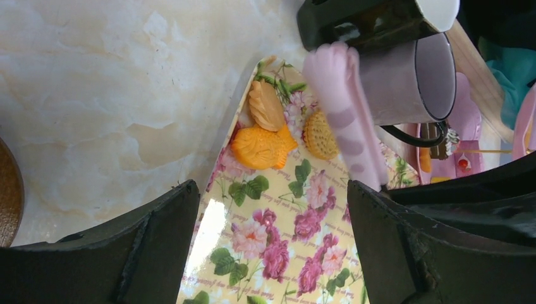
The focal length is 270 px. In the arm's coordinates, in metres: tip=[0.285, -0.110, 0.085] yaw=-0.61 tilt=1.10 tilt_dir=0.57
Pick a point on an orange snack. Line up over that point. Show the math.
Orange snack: pixel (261, 147)
Spot straight below the gripper: (217, 185)
Offset right in the picture ≈ 0.027 m
Offset up in the picture ≈ 0.028 m
Picture right, in the arm's axes = (cos(yaw), sin(yaw)) = (cos(-0.61), sin(-0.61)) = (0.820, -0.573)
Picture up, in the arm's axes = (-sin(yaw), cos(yaw)) = (0.573, 0.820)
Move = offset right × picture right + offset up × picture up = 0.027 × (0.820, -0.573) + 0.028 × (0.573, 0.820) = (0.038, 0.007) m
Target = tip + move = (0.285, -0.110) + (0.038, 0.007) = (0.323, -0.103) m
Length of the move = √(0.038² + 0.007²) = 0.039 m
Already lined up (within 0.02 m)? 0.039 ≥ 0.02, so no
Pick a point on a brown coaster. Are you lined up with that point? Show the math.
Brown coaster: pixel (12, 188)
Spot straight below the gripper: (217, 185)
Offset right in the picture ≈ -0.110 m
Offset up in the picture ≈ 0.000 m
Picture right, in the arm's axes = (cos(yaw), sin(yaw)) = (cos(-0.61), sin(-0.61)) = (0.820, -0.573)
Picture up, in the arm's axes = (-sin(yaw), cos(yaw)) = (0.573, 0.820)
Move = offset right × picture right + offset up × picture up = -0.110 × (0.820, -0.573) + 0.000 × (0.573, 0.820) = (-0.090, 0.063) m
Target = tip + move = (0.285, -0.110) + (-0.090, 0.063) = (0.195, -0.047) m
Length of the move = √((-0.090)² + 0.063²) = 0.110 m
Lined up (within 0.02 m)? 0.110 ≥ 0.02, so no
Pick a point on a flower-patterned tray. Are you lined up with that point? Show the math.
Flower-patterned tray: pixel (274, 253)
Spot straight below the gripper: (217, 185)
Offset right in the picture ≈ 0.056 m
Offset up in the picture ≈ -0.058 m
Picture right, in the arm's axes = (cos(yaw), sin(yaw)) = (cos(-0.61), sin(-0.61)) = (0.820, -0.573)
Picture up, in the arm's axes = (-sin(yaw), cos(yaw)) = (0.573, 0.820)
Move = offset right × picture right + offset up × picture up = 0.056 × (0.820, -0.573) + (-0.058) × (0.573, 0.820) = (0.013, -0.080) m
Target = tip + move = (0.285, -0.110) + (0.013, -0.080) = (0.298, -0.190) m
Length of the move = √(0.013² + (-0.080)²) = 0.081 m
Lined up (within 0.02 m)? 0.081 ≥ 0.02, so no
